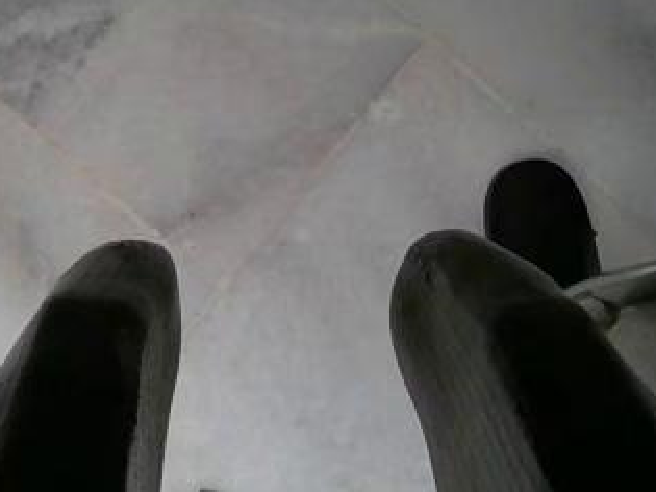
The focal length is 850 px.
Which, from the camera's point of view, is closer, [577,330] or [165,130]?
[577,330]

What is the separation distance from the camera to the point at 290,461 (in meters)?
0.686

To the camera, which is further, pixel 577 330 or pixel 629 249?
pixel 629 249

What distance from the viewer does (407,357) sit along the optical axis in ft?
0.332

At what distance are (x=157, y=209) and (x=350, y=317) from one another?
0.584ft

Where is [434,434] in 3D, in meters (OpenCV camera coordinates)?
(0.011, 0.020, 0.092)

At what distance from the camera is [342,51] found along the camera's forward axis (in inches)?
25.66

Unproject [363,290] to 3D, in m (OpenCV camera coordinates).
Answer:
(0.025, 0.035, 0.666)

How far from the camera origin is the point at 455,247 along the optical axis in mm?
95

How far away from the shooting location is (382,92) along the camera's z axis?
0.651 meters

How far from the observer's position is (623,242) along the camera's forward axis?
2.122 ft

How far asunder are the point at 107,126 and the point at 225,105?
0.102m

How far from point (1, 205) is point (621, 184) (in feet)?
1.619

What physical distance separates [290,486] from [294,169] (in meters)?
0.253

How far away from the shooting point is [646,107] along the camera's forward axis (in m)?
0.637

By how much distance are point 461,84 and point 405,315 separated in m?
0.566

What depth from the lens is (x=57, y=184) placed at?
68.9cm

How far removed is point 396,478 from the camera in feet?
2.219

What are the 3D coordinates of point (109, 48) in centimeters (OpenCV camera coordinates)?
(-18.0, -16.1, 67.3)
